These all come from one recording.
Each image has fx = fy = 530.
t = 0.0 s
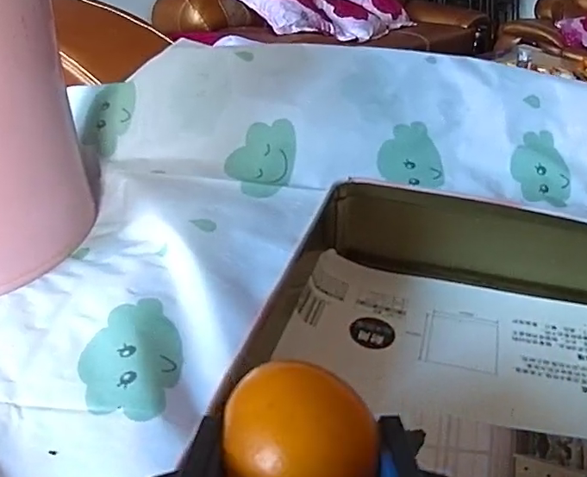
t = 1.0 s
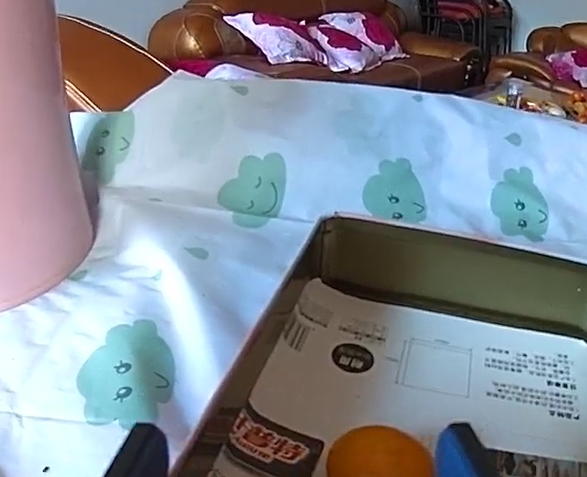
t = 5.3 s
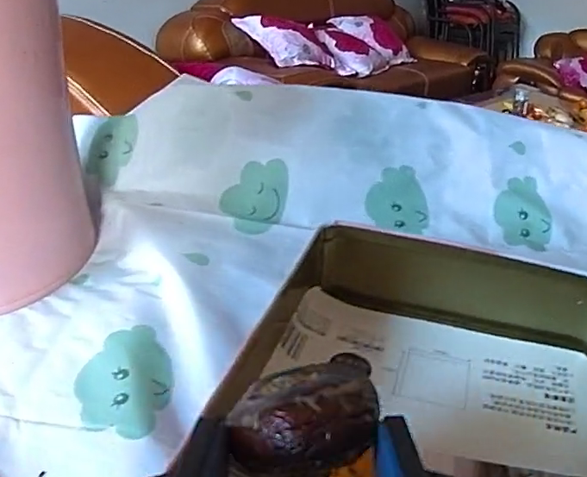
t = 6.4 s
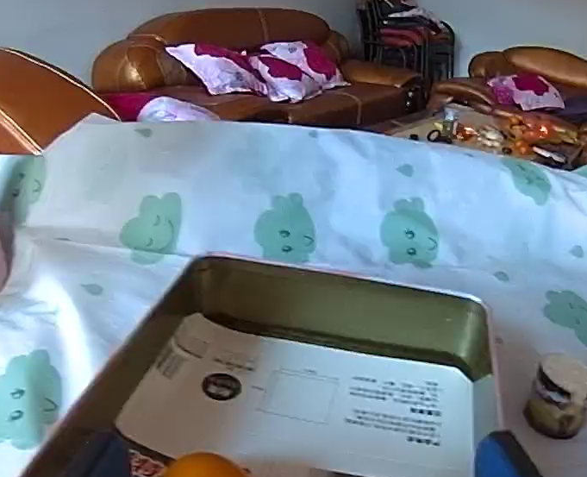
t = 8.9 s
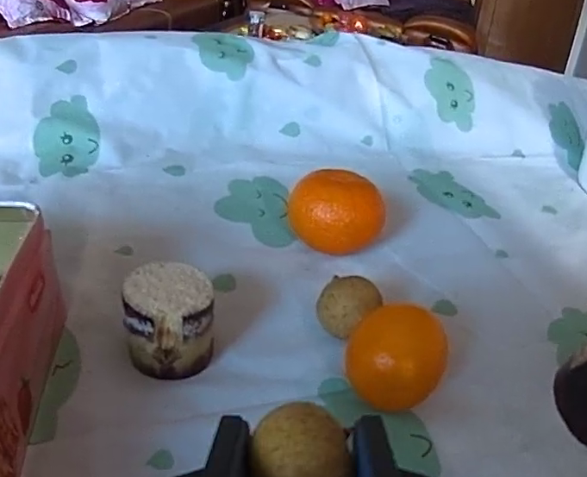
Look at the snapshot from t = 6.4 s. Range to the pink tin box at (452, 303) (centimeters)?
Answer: The pink tin box at (452, 303) has a depth from the camera of 24.9 cm.
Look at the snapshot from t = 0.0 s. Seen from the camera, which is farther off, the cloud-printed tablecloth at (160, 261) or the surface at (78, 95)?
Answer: Of the cloud-printed tablecloth at (160, 261) and the surface at (78, 95), the one sitting further away is the surface at (78, 95).
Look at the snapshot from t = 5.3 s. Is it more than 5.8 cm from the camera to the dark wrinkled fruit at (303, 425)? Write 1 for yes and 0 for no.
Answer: 1
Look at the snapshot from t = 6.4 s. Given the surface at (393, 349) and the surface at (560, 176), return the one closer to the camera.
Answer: Looking at the surface at (393, 349) and the surface at (560, 176), the camera sits closer to the surface at (393, 349).
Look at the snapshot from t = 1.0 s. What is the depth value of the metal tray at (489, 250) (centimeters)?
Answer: From the lens, the metal tray at (489, 250) is about 23.3 cm away.
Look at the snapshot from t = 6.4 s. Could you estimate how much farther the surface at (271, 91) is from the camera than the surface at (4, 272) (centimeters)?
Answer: Seen from the camera, the surface at (271, 91) lies further off than the surface at (4, 272) by about 222.8 cm.
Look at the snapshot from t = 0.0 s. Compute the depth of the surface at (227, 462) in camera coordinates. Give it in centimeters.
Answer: The surface at (227, 462) appears at a camera distance of 9.7 cm.
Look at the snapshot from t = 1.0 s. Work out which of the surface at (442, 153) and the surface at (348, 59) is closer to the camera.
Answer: For the surface at (442, 153) versus the surface at (348, 59), closer to the camera is the surface at (442, 153).
